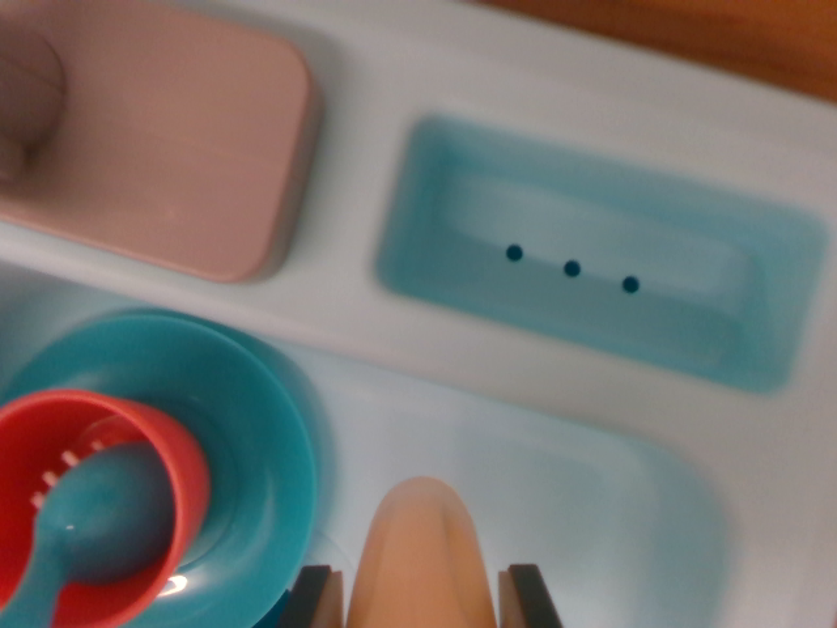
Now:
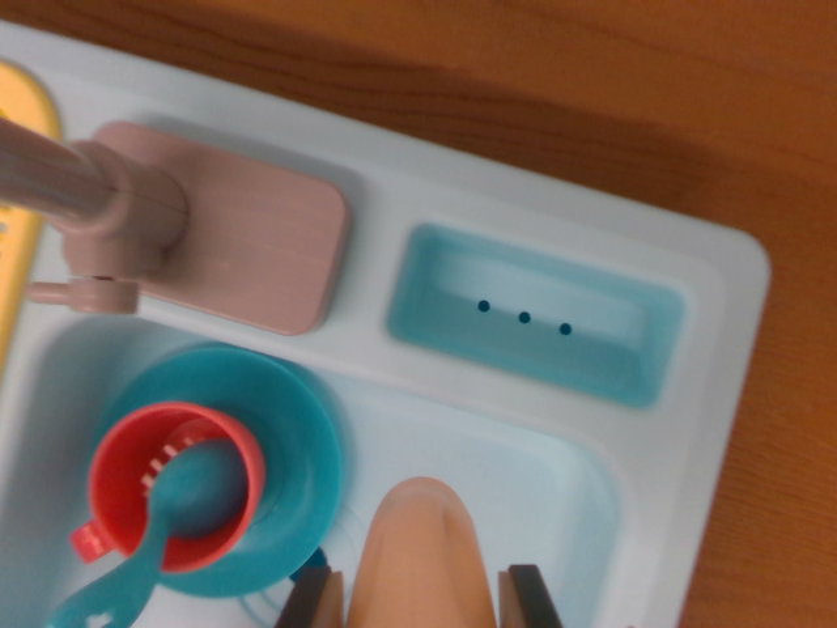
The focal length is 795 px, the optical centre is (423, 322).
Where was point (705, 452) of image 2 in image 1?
out of view
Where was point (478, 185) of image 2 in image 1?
[513, 56]
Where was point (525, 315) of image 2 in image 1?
[572, 266]
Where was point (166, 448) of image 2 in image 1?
[65, 454]
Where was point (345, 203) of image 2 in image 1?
[310, 75]
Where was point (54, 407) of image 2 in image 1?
out of view
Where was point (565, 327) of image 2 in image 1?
[630, 282]
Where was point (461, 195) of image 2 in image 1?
[487, 72]
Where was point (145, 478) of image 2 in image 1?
[36, 496]
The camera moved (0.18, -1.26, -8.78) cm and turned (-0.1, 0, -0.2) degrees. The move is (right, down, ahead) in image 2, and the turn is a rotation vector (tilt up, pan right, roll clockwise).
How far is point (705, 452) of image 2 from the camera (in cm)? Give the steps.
In image 1: out of view, so can't triangulate
Depth by eye ≈ 25.6 cm
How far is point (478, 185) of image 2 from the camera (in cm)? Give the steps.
In image 1: (513, 56)
Lens distortion: small
Without the rotation = (513, 56) rotated by (0.1, 0, 0.2) degrees = (514, 55)
Disparity in y = 55 - 185 = -130 px
Pixels from centre = 55 - 322 = -267 px
Depth = (focal length · move down - pixels from centre · move ahead) / disparity = (795 · (-1.26) - (-267) · (-8.78)) / (-130) = (-1001.7 - 2344.26) / (-130) = -3345.96 / (-130) = 25.7 cm
